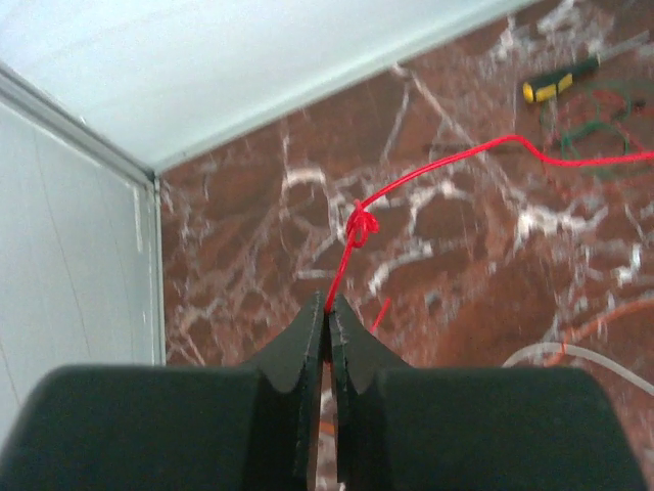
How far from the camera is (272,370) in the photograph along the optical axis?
0.08 m

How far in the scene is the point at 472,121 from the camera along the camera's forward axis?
1.577 feet

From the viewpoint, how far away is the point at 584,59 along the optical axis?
0.44 metres

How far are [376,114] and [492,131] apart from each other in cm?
15.0

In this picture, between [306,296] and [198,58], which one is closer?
[306,296]

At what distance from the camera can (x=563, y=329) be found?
371 millimetres

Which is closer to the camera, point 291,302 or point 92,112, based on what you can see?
point 291,302

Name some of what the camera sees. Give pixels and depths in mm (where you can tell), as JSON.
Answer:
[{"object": "small knot", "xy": [360, 219]}, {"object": "white strand", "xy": [572, 353]}, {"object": "screwdriver", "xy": [561, 81], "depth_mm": 441}, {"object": "red wire", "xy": [345, 255]}]

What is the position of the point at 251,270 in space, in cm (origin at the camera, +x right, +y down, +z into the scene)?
(-9.8, 3.0, 51.4)

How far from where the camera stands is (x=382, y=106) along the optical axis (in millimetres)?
534

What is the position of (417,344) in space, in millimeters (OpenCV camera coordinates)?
(92, 100, 412)

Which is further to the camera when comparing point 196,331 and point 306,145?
point 306,145

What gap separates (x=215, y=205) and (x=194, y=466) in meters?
0.57

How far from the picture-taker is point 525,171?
436mm

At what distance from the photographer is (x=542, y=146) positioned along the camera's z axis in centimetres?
44.0

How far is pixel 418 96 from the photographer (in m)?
0.52

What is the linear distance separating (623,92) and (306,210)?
0.38 metres

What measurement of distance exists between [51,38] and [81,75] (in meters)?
0.05
